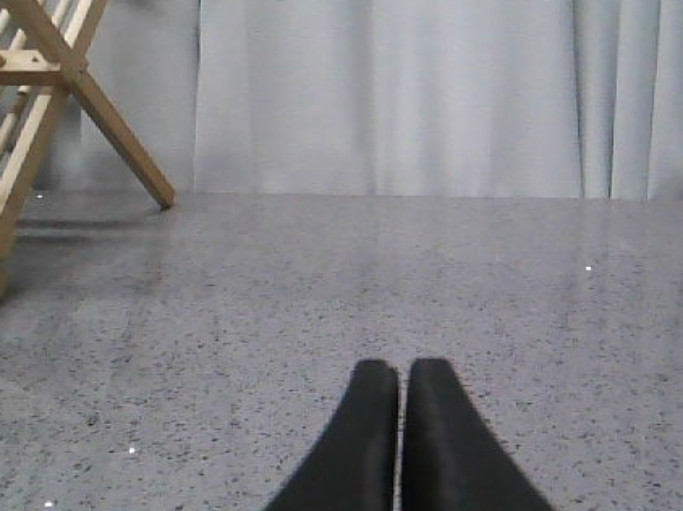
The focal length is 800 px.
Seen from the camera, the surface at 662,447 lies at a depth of 0.338 m.
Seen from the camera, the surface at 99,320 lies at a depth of 0.496 m.
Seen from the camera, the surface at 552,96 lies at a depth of 0.713 m.
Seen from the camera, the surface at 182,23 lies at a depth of 0.741 m.
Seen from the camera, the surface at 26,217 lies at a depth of 0.724 m.
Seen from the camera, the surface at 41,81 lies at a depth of 0.554 m.
